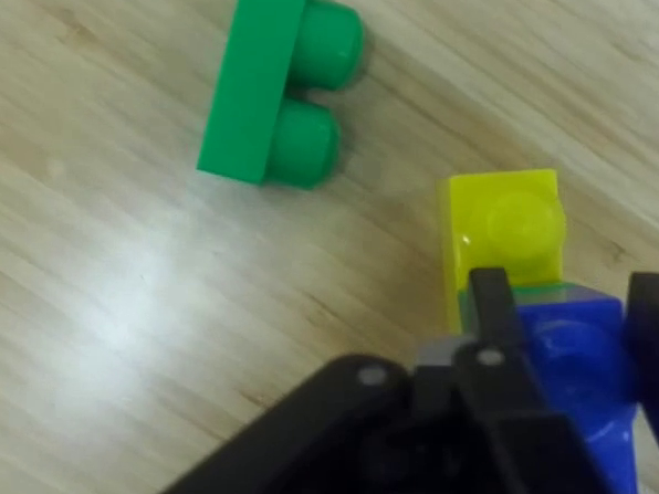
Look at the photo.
depth to point [566, 395] (centimeters): 16
deeper of the blue block at [581, 367] and point [534, 456]: blue block at [581, 367]
measured depth of point [212, 250] (centimeters): 27
